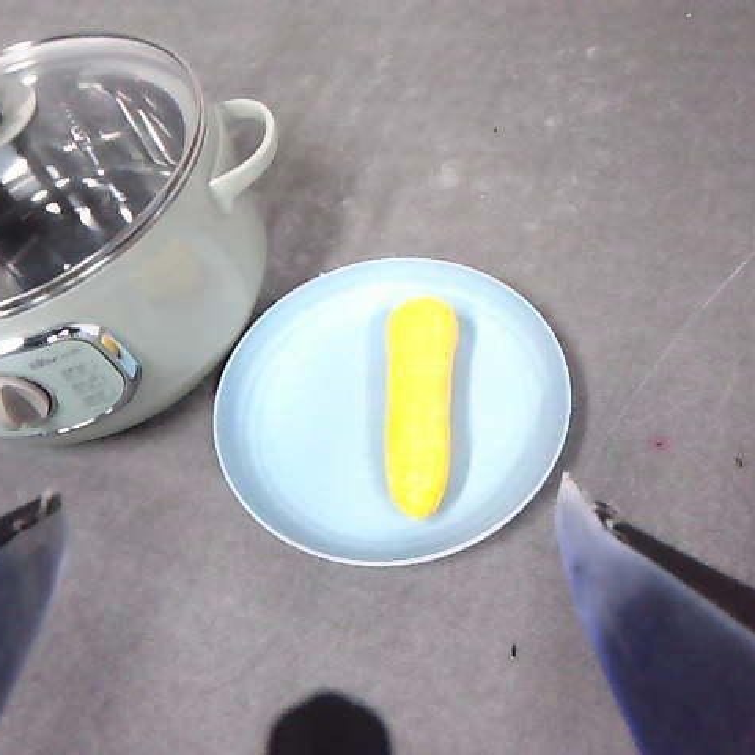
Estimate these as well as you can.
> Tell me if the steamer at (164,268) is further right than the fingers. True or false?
false
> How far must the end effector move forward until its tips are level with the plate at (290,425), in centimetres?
26.8
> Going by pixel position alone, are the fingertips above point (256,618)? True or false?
true
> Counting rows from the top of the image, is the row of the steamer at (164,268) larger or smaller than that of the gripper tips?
smaller
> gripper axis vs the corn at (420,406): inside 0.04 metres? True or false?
false
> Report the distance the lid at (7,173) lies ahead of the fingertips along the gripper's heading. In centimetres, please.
38.6
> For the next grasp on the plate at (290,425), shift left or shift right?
left
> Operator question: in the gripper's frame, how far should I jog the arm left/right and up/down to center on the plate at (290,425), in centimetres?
1.6 left and 10.9 down
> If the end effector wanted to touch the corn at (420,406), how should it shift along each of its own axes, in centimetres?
5.5 right, 7.9 down and 22.8 forward
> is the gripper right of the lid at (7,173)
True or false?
true
